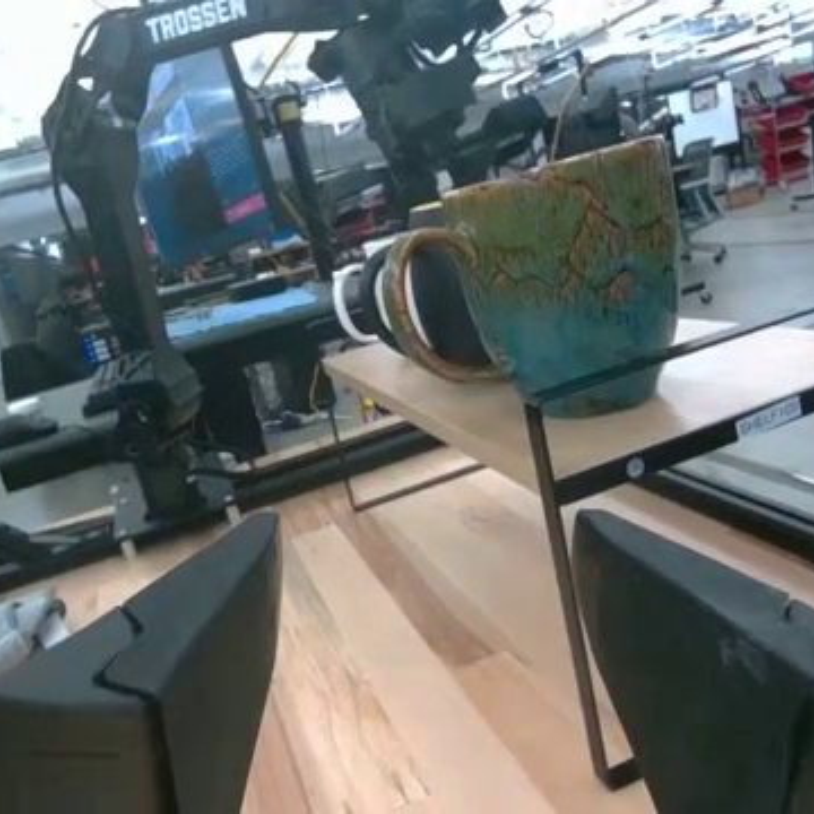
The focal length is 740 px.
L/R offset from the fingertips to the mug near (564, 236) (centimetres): right: 7.4
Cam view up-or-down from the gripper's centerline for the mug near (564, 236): up
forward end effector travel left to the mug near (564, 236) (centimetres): 21.2
